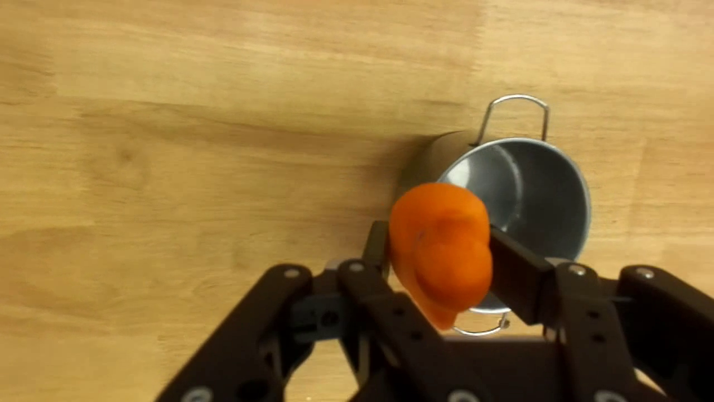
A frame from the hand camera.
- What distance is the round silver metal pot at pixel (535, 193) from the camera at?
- Maybe 25.4 centimetres.
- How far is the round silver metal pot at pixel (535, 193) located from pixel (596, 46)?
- 10.2 centimetres or so.
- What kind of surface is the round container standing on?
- A light wooden surface
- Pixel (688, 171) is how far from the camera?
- It's about 29.4 centimetres away.
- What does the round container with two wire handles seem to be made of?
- It seems to be made of shiny metal.
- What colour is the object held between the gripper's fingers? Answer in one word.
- Orange
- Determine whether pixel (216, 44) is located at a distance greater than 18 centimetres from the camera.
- Yes
